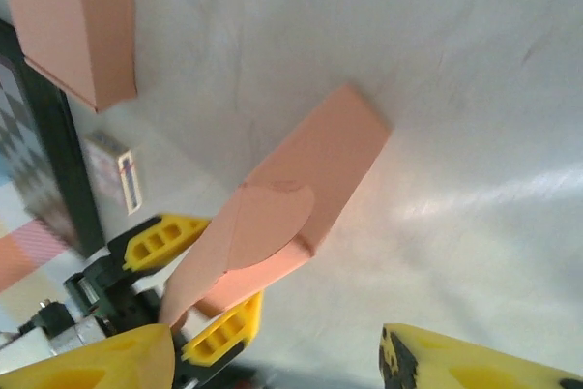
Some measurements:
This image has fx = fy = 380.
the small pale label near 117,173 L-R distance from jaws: left by 174 millimeters
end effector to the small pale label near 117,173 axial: 327 millimeters
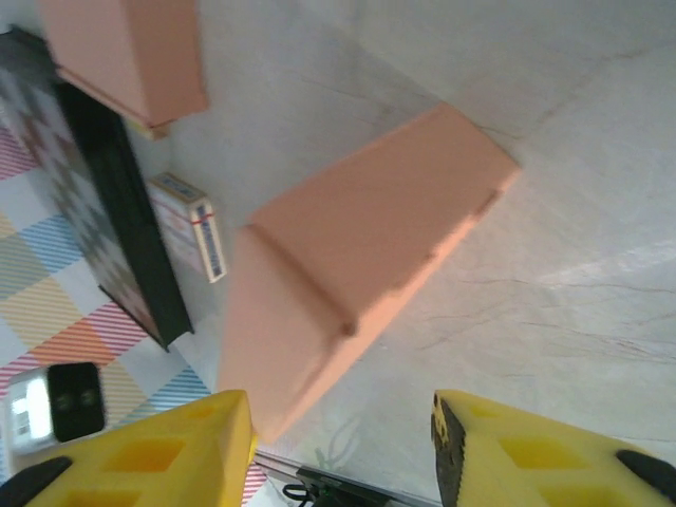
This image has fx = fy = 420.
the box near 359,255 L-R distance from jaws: right by 5 millimeters
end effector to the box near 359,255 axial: 31 millimeters
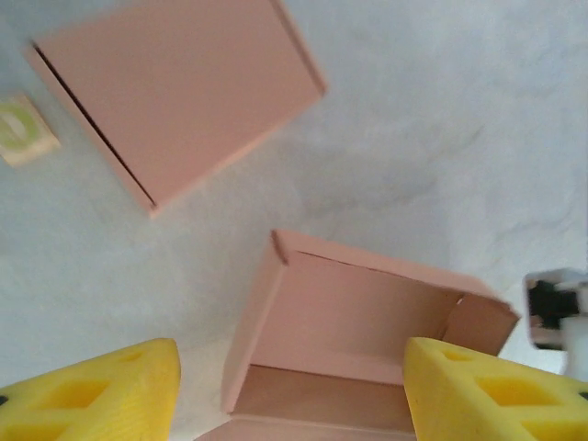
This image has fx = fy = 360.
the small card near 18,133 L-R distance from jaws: left by 151 millimeters
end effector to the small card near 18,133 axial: 133 millimeters
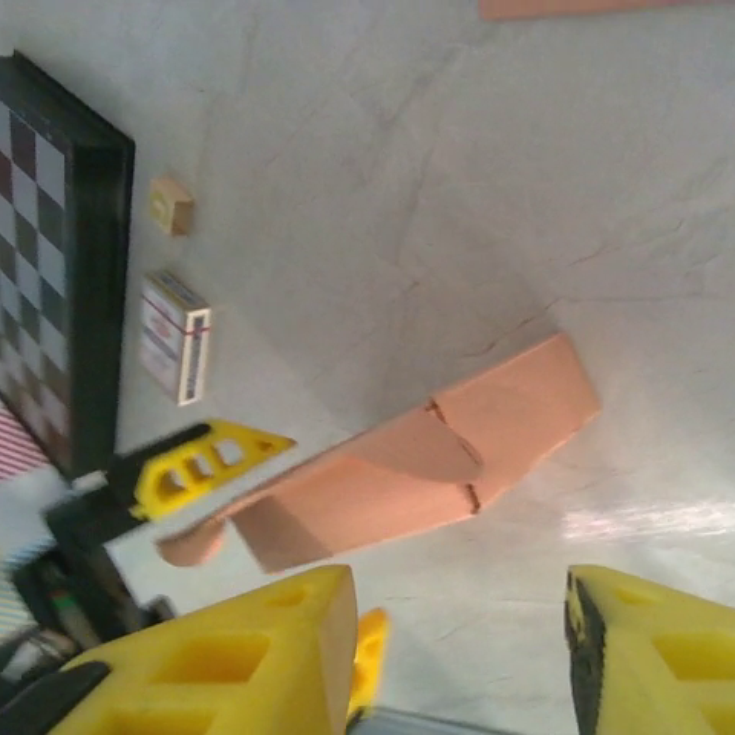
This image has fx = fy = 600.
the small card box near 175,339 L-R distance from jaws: left by 205 millimeters
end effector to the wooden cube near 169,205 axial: 347 millimeters
